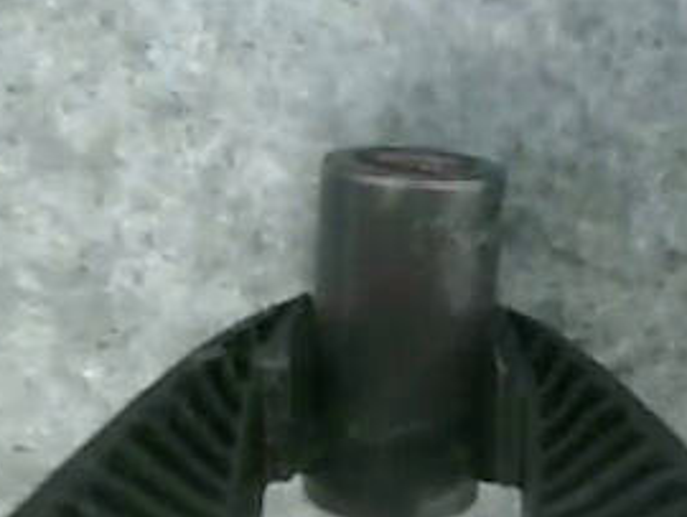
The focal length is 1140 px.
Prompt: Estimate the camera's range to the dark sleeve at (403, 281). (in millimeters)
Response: About 111 millimeters

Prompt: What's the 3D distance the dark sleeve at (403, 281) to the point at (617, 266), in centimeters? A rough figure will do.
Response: About 3 centimeters

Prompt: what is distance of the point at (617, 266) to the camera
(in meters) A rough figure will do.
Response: About 0.12 meters

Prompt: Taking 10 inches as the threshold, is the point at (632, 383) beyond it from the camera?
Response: No

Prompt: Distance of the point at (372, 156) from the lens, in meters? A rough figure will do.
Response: About 0.12 meters

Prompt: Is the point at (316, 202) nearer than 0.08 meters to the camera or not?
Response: No

